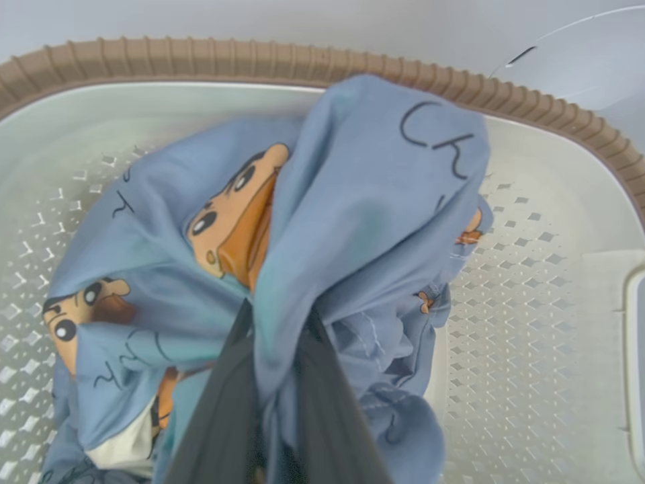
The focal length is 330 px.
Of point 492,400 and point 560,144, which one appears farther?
point 492,400

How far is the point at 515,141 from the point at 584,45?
0.437 feet

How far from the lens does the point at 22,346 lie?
0.116 m

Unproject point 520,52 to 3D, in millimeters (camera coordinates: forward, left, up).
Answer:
(195, -115, 110)

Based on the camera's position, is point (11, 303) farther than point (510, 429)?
No

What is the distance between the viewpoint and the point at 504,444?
207mm

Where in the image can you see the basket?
(275, 61)

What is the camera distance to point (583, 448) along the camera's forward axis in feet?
0.556

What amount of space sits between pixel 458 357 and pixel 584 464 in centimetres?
8.3

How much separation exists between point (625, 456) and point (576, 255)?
0.303 feet

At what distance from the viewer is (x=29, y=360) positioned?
4.77 inches

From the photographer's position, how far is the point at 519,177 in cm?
15.3

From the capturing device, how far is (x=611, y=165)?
5.27 inches

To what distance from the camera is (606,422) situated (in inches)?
6.39

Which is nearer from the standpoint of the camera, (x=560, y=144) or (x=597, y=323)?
(x=560, y=144)

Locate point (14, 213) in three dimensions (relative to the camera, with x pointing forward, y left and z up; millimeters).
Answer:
(99, 104, 10)

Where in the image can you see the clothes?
[369, 222]

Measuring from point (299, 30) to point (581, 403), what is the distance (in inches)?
8.95

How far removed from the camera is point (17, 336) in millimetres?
113
